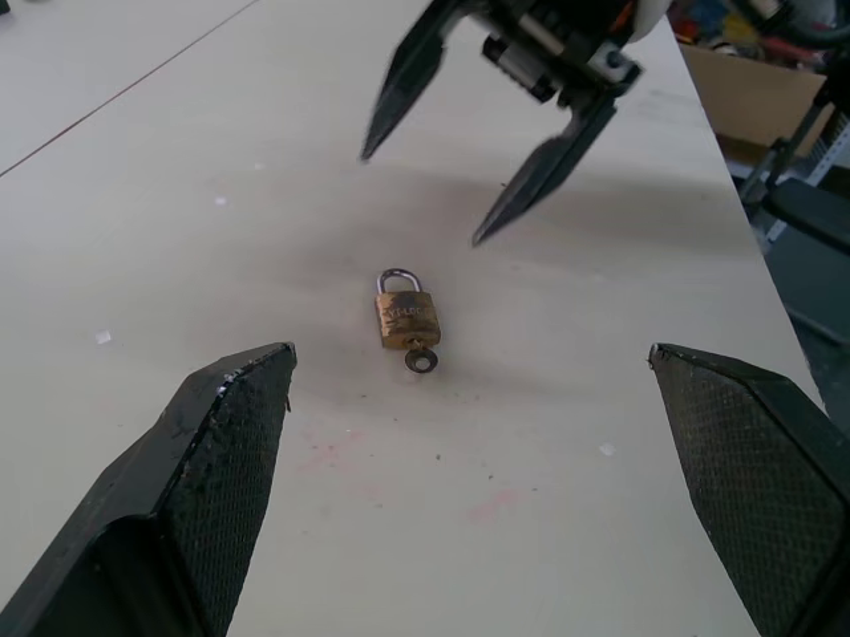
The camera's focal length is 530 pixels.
In reality, the brass padlock is 0.8 inches wide.
The brass padlock has a depth from the camera of 7.9 inches.
